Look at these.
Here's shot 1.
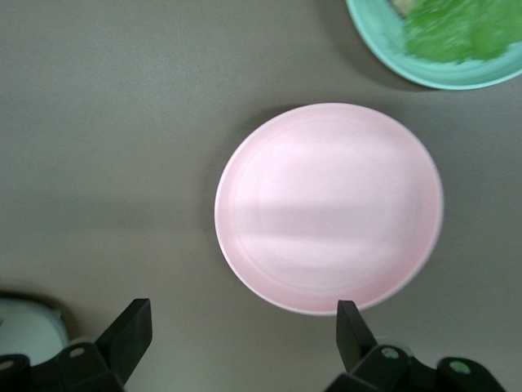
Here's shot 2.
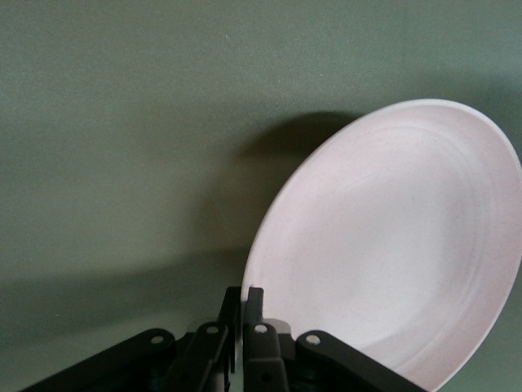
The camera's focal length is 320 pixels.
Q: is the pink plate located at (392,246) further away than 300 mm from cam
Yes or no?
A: No.
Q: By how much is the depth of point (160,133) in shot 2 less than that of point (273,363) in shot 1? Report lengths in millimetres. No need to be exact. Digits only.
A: 207
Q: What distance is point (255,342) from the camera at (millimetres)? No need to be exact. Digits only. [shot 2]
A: 110
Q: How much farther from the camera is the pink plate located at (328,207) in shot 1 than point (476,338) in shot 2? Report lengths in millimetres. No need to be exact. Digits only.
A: 104
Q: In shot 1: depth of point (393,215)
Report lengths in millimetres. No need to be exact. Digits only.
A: 304
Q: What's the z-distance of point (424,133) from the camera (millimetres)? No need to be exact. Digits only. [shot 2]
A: 158
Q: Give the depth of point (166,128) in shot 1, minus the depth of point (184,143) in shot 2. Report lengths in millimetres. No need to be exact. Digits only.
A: 124
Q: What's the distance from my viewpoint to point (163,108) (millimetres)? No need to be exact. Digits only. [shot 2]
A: 154
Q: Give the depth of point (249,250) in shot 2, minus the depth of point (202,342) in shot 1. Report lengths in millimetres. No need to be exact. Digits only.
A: -166
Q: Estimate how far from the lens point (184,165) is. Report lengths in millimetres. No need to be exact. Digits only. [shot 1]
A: 296
